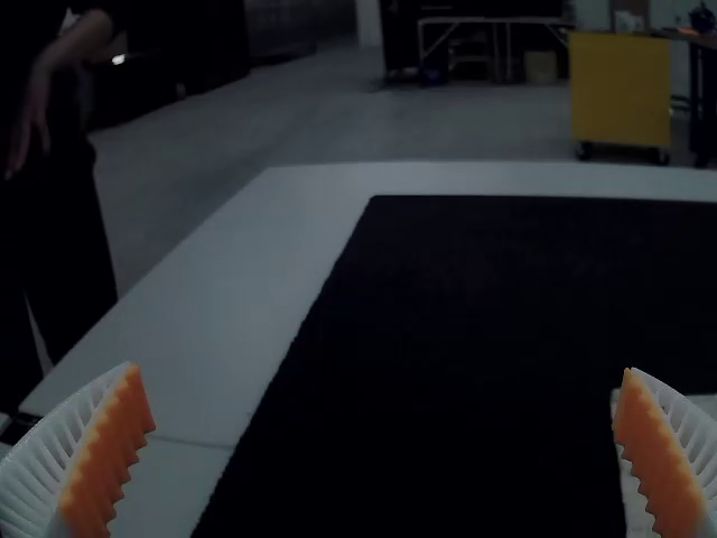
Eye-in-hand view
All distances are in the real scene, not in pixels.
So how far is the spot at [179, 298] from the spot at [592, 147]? 4.067 m.
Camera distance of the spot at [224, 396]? 0.508 m.
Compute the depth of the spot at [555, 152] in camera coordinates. 4.196 m.
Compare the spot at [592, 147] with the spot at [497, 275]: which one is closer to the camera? The spot at [497, 275].
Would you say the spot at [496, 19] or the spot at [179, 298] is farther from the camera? The spot at [496, 19].
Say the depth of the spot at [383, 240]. 0.772 m.
